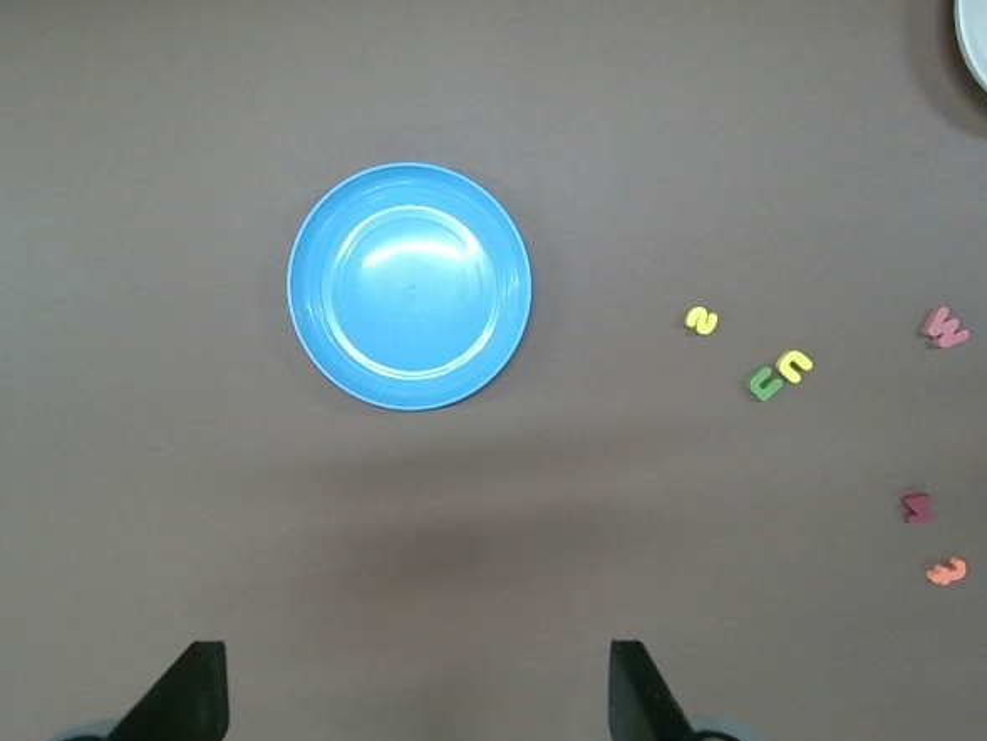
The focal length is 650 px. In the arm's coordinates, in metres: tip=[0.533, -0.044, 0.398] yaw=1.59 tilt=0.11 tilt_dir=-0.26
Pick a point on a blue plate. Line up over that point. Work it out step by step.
Blue plate: pixel (409, 267)
Spot straight below the gripper: (461, 397)
Error right in the image: about -0.041 m
Error up in the image: about 0.107 m
Image right, in the arm's axes = (cos(yaw), sin(yaw)) = (cos(1.59), sin(1.59)) = (-0.019, 1.000)
Image up, in the arm's axes = (-sin(yaw), cos(yaw)) = (-1.000, -0.019)
Move = error right * image right + error up * image up = -0.041 * (-0.019, 1.000) + 0.107 * (-1.000, -0.019) = (-0.106, -0.043) m
New position = tip + move = (0.533, -0.044) + (-0.106, -0.043) = (0.427, -0.087) m
Length of the move = sqrt((-0.106)^2 + (-0.043)^2) = 0.114 m
Lined up already (within 0.02 m)? 0.114 >= 0.02, so no
